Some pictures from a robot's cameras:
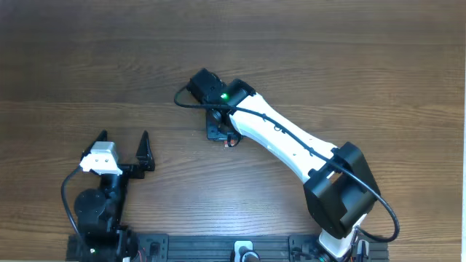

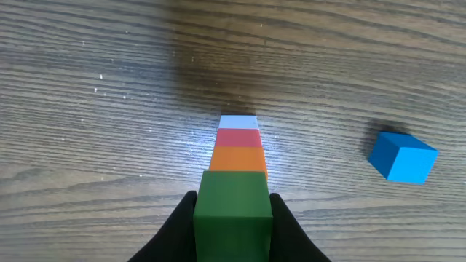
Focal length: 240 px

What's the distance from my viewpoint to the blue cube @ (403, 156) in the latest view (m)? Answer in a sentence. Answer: The depth of the blue cube @ (403, 156) in the latest view is 0.154 metres.
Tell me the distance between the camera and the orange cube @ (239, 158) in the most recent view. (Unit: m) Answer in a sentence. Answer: The camera's distance to the orange cube @ (239, 158) in the most recent view comes out to 0.112 metres.
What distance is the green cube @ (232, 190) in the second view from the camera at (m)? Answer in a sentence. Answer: Seen from the camera, the green cube @ (232, 190) in the second view lies at a depth of 0.089 metres.
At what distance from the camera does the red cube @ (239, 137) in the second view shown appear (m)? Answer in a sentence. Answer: The camera sees the red cube @ (239, 137) in the second view shown at a depth of 0.134 metres.
